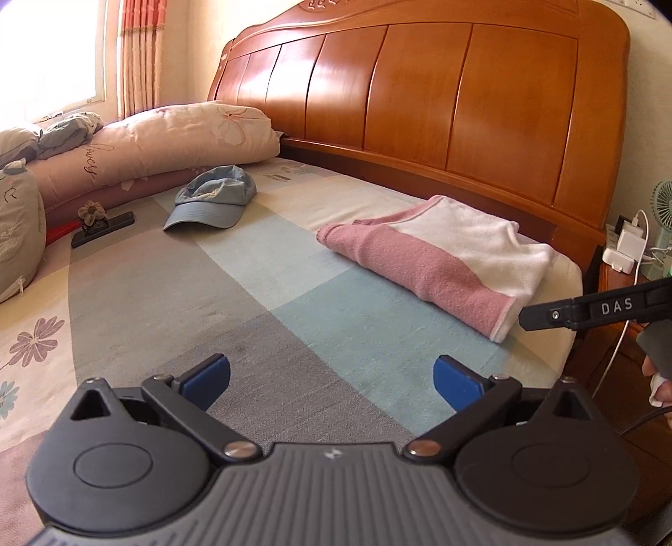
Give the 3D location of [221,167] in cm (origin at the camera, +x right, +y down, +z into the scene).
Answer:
(-26.7, -27.5, 67.3)

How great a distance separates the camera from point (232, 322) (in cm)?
33.9

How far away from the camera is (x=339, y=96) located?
31.97 inches

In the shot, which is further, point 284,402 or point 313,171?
point 313,171

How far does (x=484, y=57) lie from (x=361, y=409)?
727mm

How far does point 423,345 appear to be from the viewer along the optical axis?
1.030 feet

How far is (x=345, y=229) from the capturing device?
434mm

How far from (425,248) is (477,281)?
0.076m

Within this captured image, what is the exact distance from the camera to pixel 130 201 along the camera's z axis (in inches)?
27.31

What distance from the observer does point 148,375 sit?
0.877 ft

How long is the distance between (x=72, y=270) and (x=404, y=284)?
0.560 m

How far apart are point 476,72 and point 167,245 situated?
2.386ft

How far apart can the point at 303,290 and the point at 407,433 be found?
22.2 cm

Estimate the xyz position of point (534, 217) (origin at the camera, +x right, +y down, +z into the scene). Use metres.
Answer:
(0.404, -0.134, 0.529)

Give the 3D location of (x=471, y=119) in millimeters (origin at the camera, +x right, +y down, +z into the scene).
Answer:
(298, -357, 571)

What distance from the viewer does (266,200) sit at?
658 millimetres

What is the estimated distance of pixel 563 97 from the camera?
0.409 m

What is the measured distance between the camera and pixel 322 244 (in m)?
0.459

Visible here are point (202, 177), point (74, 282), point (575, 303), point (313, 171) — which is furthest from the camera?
point (313, 171)

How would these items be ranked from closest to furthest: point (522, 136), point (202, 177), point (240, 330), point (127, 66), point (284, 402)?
1. point (284, 402)
2. point (240, 330)
3. point (522, 136)
4. point (202, 177)
5. point (127, 66)

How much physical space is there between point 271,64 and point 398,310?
116.6 cm

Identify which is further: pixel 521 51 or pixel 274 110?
pixel 274 110

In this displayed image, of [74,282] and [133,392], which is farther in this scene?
[74,282]
